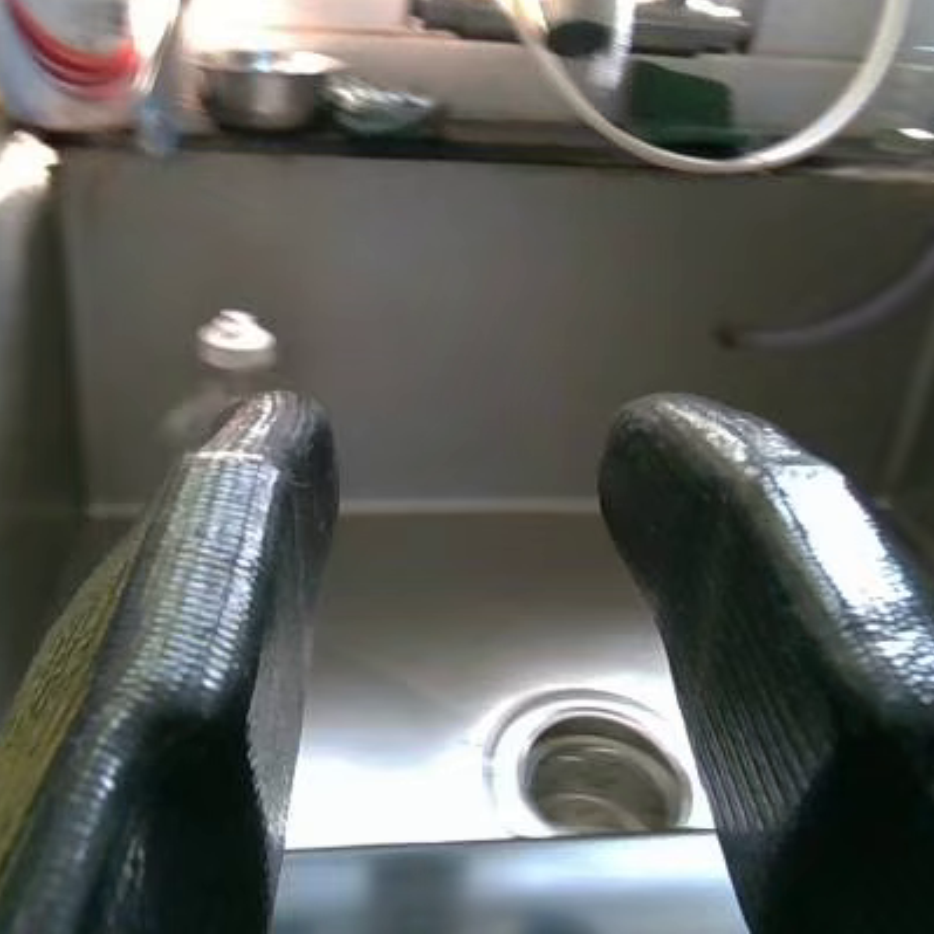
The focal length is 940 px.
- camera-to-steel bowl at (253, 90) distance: 48cm
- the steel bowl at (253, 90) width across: 6cm
